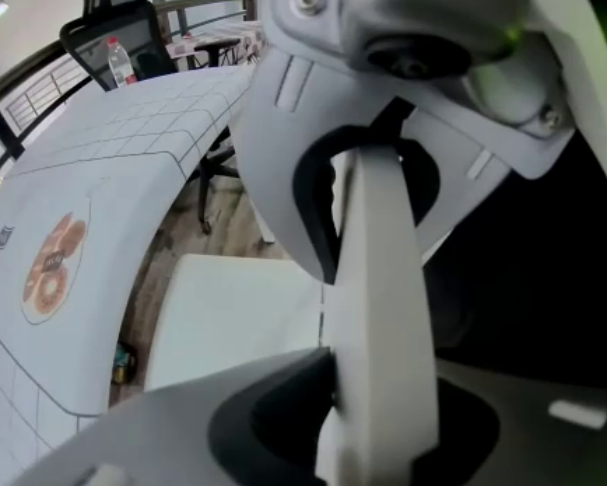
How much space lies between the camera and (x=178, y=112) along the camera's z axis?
1.057 feet

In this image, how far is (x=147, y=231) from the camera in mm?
227

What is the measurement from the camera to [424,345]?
0.189 ft

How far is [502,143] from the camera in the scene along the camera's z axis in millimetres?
49

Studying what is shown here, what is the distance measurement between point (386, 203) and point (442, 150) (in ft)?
0.101

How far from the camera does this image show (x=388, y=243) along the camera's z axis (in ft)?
0.250

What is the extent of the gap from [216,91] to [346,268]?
0.455 meters

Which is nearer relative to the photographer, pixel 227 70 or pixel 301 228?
pixel 301 228

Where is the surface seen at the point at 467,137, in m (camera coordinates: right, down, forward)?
(0.054, -0.037, 0.054)

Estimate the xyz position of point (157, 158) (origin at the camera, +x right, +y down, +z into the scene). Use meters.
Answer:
(-0.199, -0.110, 0.253)

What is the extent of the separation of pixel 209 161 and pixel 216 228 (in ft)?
1.235

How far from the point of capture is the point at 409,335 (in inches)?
2.38

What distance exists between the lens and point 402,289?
6.9 centimetres

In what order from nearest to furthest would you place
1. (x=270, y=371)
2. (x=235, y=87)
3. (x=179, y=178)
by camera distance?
1. (x=270, y=371)
2. (x=179, y=178)
3. (x=235, y=87)

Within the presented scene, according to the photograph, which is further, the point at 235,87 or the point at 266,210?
the point at 235,87

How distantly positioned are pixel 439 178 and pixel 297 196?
0.180ft

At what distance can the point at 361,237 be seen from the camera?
0.271ft

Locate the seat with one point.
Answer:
(235,318)
